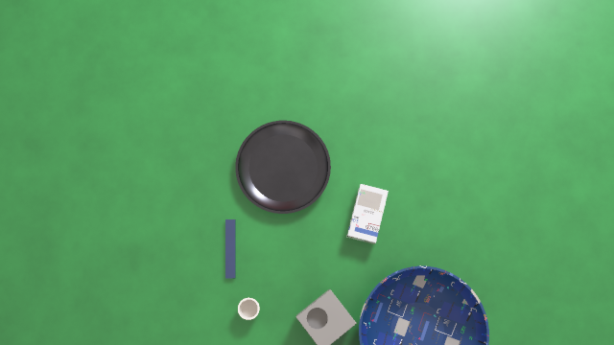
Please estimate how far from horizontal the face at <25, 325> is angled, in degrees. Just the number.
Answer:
0
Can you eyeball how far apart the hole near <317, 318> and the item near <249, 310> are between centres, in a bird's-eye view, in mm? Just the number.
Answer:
103
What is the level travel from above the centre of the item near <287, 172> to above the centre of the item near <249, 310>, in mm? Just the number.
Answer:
226
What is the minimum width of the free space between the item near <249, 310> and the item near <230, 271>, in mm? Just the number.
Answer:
36
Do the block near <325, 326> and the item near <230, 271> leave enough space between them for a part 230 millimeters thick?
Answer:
Nope.
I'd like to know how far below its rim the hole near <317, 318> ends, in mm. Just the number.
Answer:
13
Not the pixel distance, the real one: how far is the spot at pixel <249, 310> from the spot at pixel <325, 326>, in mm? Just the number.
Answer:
137
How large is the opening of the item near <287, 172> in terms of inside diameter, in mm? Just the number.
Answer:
143
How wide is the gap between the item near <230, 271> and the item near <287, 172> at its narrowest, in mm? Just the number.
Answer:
38
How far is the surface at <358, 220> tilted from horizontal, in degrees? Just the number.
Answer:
1
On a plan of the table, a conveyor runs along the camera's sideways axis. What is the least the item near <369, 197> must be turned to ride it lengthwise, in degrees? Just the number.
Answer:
75
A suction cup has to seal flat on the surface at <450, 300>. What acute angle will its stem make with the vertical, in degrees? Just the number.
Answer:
37
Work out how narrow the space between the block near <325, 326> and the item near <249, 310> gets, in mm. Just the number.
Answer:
56
